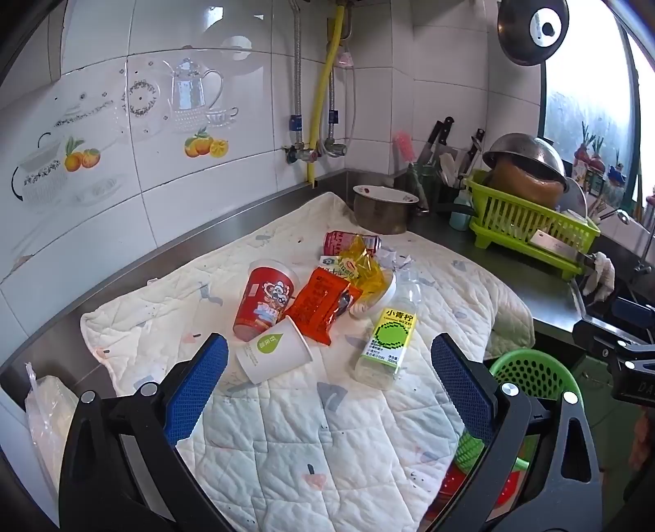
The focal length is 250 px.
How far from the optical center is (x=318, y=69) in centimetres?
53.9

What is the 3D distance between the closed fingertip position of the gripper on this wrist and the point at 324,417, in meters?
0.199

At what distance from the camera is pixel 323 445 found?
232 millimetres

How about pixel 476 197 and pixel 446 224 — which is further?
pixel 446 224

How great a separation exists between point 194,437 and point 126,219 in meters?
0.345

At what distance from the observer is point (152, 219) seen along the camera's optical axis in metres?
0.356

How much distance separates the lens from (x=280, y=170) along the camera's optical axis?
0.586m

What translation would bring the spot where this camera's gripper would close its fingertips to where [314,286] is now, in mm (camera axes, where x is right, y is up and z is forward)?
(-23, 2, 260)

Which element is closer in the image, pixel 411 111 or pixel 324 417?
pixel 324 417

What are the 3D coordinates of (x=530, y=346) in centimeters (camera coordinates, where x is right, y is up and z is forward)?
(47.0, -19.2, 42.9)

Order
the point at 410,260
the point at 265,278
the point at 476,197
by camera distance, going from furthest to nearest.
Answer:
the point at 476,197 > the point at 410,260 > the point at 265,278

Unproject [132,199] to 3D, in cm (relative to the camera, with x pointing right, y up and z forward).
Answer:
(-32.5, 10.7, 31.1)

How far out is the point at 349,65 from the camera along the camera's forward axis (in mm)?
570

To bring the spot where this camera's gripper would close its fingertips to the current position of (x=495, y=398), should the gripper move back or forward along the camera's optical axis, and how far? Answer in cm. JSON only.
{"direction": "back", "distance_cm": 7.1}

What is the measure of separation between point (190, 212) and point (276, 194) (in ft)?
0.747

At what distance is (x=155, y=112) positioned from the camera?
285mm

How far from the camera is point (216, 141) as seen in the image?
411mm

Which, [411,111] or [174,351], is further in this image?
[411,111]

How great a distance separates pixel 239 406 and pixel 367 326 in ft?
0.747

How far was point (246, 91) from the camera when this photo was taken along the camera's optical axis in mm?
414

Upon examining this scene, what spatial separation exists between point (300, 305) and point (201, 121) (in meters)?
0.378

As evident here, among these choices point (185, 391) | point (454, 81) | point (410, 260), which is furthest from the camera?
point (454, 81)

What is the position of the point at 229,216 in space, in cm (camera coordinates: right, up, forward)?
(-20.7, 10.0, 48.6)

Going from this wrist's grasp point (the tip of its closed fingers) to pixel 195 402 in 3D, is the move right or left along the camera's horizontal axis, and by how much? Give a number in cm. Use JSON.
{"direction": "left", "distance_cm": 5.0}

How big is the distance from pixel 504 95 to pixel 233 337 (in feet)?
3.395

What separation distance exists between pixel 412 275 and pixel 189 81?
53.4 centimetres

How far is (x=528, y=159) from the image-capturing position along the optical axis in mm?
435
